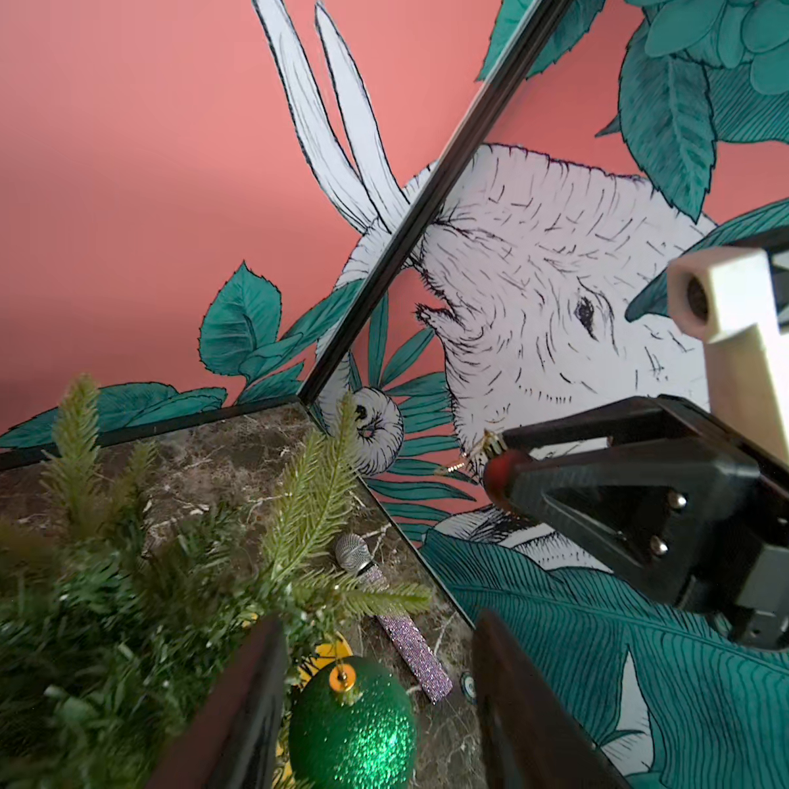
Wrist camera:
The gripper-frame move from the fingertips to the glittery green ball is 11 mm to the left, 117 mm down and 36 mm forward.
